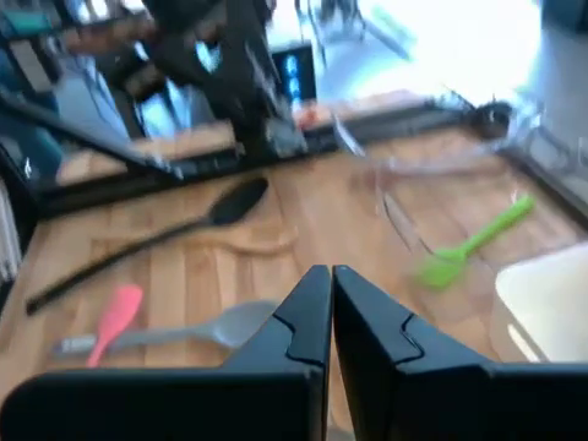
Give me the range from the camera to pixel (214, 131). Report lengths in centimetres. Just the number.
76.7

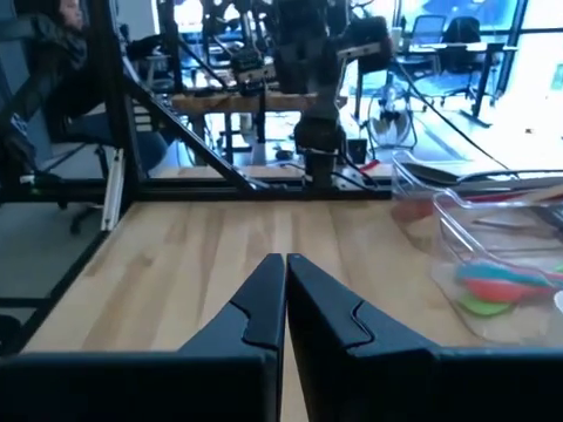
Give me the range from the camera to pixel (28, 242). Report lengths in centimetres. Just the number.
62.2

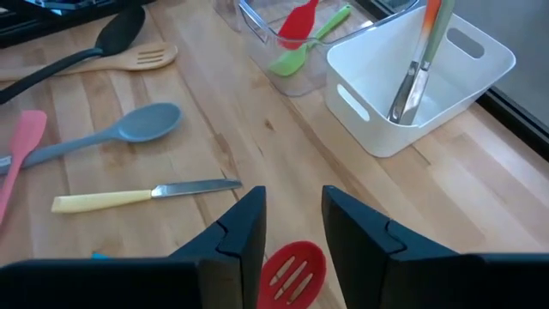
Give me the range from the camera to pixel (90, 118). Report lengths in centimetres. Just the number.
39.3

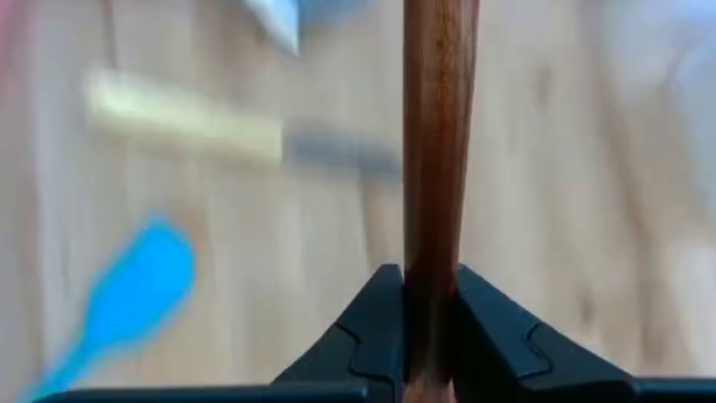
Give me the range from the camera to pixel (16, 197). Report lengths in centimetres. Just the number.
27.0

